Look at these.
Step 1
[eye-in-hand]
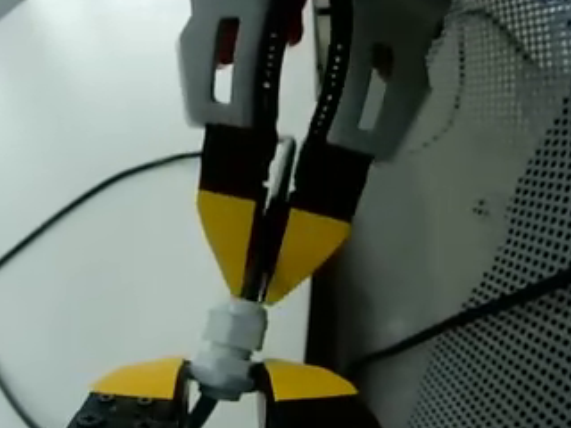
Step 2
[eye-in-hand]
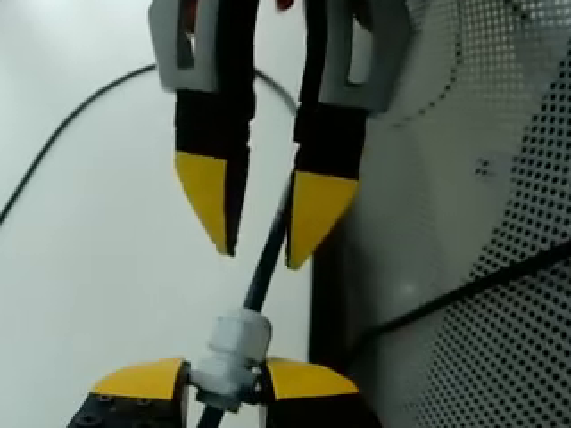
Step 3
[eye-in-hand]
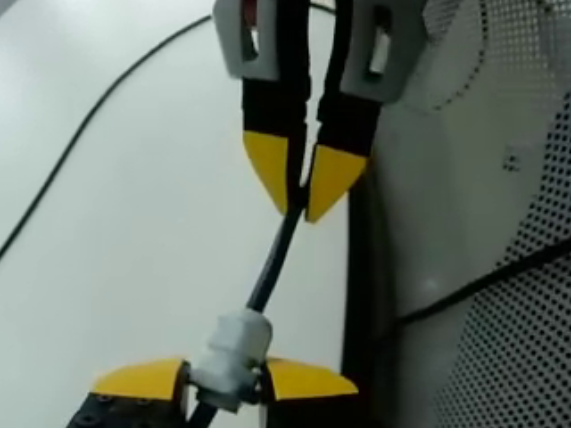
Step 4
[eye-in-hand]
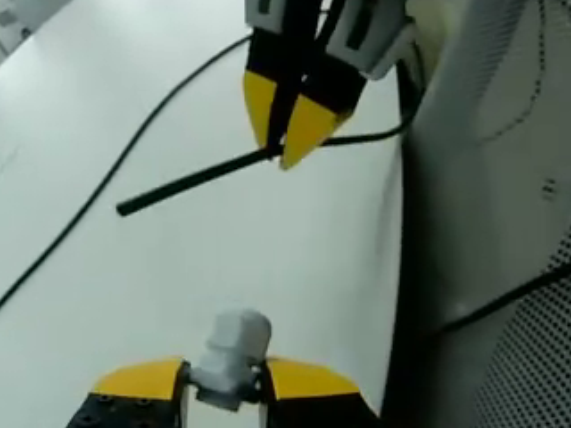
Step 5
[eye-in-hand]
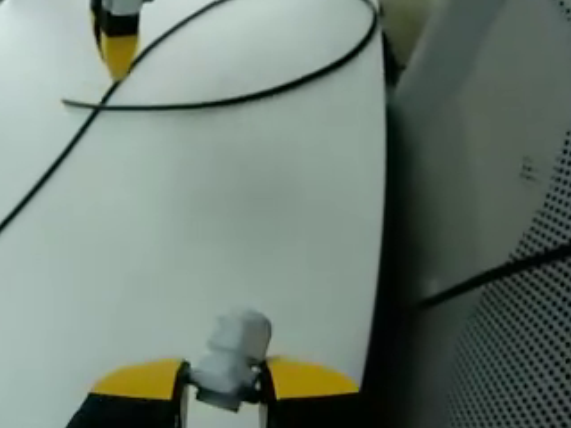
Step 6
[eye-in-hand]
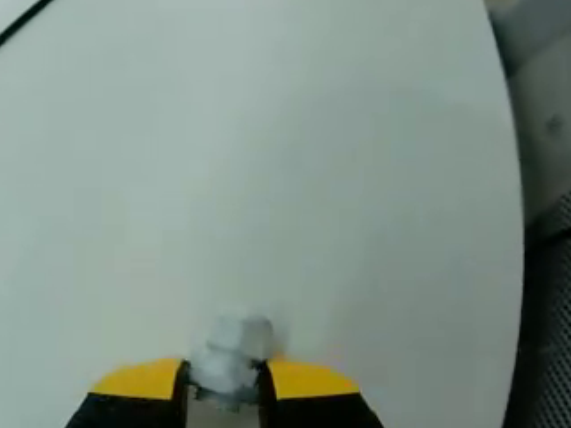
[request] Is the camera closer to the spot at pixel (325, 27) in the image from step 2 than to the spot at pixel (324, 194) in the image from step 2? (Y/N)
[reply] Y
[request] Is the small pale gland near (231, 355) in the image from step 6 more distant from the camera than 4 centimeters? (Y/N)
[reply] Y
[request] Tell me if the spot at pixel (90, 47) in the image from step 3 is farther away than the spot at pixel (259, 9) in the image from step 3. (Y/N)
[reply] Y
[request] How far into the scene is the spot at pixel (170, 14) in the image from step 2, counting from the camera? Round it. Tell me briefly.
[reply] 11 centimeters from the camera.
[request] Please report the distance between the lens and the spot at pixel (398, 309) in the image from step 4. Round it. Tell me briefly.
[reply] Looks like 24 centimeters.
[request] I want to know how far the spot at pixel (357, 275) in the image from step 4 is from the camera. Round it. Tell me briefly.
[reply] Depth: 25 centimeters.
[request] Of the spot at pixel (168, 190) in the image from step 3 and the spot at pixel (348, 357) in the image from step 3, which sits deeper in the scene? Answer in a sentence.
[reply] I'd go with the spot at pixel (168, 190) in the image from step 3.
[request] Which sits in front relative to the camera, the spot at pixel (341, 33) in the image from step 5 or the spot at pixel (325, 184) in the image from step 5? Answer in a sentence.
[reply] The closer one is the spot at pixel (325, 184) in the image from step 5.
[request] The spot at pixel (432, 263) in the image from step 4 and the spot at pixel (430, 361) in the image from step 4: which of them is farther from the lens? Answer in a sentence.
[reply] The spot at pixel (432, 263) in the image from step 4 is more distant.
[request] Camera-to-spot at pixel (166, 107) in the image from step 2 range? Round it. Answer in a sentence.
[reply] I'd say 35 centimeters.
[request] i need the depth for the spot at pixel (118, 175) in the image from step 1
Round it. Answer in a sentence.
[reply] It's 33 centimeters away.
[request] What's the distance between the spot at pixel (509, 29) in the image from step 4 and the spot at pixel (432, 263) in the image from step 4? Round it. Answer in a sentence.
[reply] My estimate is 16 centimeters.
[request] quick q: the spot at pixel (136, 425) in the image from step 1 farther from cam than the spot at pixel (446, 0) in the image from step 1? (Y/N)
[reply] N
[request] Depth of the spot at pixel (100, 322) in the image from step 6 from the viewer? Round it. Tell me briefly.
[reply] Close to 13 centimeters.
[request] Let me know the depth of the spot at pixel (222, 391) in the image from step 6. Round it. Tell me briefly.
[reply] Roughly 10 centimeters.
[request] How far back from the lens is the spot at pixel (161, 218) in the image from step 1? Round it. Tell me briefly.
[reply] 29 centimeters or so.
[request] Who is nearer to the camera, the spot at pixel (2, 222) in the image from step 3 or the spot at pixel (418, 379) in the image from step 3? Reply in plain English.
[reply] The spot at pixel (418, 379) in the image from step 3, I think.
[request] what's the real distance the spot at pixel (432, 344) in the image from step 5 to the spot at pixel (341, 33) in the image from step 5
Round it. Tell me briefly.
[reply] 31 centimeters
